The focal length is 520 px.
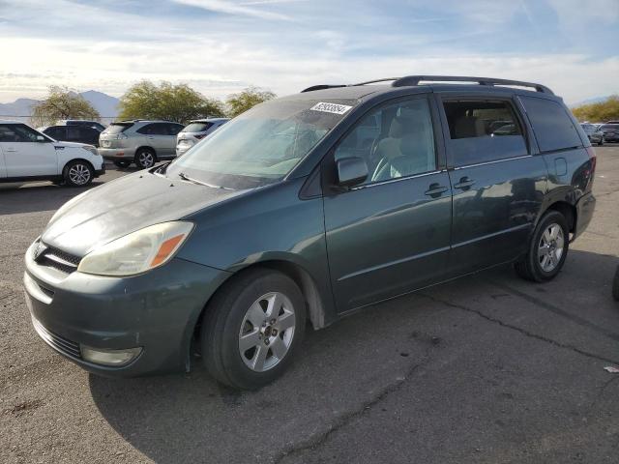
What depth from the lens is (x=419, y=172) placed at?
12.2ft

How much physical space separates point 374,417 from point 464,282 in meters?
2.51

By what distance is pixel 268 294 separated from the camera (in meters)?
2.96

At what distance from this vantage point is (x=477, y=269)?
4.27 metres

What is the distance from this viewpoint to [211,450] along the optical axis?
2.52 meters

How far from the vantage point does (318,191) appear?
10.4 ft

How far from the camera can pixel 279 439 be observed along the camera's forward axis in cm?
260

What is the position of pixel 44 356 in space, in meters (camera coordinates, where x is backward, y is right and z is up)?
(-3.40, -1.74, -0.81)

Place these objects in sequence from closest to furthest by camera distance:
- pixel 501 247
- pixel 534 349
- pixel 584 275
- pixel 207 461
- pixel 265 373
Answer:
pixel 207 461
pixel 265 373
pixel 534 349
pixel 501 247
pixel 584 275

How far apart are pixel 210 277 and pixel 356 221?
1.05 m

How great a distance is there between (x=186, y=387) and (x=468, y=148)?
8.93 ft

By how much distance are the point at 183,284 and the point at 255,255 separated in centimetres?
43

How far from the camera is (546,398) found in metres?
2.96

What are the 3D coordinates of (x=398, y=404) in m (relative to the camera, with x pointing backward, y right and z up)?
(-2.90, 0.50, -0.97)

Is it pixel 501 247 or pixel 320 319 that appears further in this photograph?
pixel 501 247

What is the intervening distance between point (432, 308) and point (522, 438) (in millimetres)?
1752

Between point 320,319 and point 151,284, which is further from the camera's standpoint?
point 320,319

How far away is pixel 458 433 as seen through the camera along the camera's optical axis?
8.66 feet

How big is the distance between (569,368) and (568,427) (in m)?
0.71

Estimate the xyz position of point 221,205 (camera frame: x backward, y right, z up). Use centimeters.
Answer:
(-287, -49, 15)

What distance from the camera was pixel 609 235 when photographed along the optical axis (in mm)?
6984

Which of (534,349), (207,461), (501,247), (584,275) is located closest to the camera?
(207,461)

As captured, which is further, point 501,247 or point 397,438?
point 501,247
